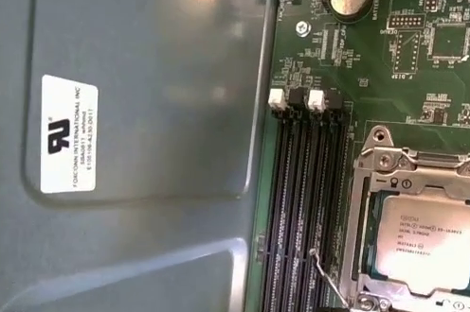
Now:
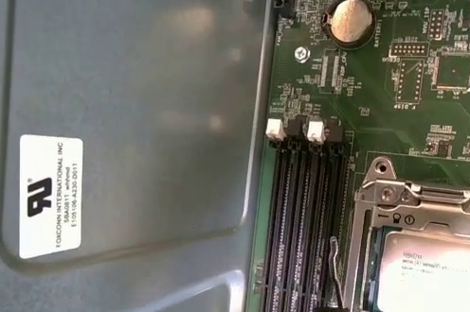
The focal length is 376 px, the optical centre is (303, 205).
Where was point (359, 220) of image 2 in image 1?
[358, 186]
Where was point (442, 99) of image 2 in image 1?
[437, 69]
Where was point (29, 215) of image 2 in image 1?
[49, 152]
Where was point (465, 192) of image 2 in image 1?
[460, 156]
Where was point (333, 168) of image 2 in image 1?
[332, 137]
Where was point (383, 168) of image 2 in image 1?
[381, 137]
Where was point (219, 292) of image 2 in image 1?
[222, 258]
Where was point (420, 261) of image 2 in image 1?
[416, 224]
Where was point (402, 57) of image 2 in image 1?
[399, 29]
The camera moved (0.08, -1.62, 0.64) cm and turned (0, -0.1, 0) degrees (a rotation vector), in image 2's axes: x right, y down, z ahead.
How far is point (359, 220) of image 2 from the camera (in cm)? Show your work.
In image 1: (358, 186)
Lens distortion: small
Corrected for the turn = (358, 186) rotated by (0, 0.1, 0) degrees = (359, 186)
Parallax in y = 186 - 220 = -34 px
Pixels from centre = 186 - 205 = -19 px
Depth = (focal length * move down - pixels from centre * move ahead) / parallax = (376 * (-1.62) - (-19) * 0.64) / (-34) = (-609.12 - (-12.16)) / (-34) = -596.96 / (-34) = 17.6 cm
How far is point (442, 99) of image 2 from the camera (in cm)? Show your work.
In image 1: (437, 69)
Lens distortion: small
Corrected for the turn = (437, 69) rotated by (0, 0.1, 0) degrees = (438, 69)
Parallax in y = 69 - 99 = -30 px
Pixels from centre = 69 - 205 = -136 px
Depth = (focal length * move down - pixels from centre * move ahead) / parallax = (376 * (-1.62) - (-136) * 0.64) / (-30) = (-609.12 - (-87.04)) / (-30) = -522.08 / (-30) = 17.4 cm
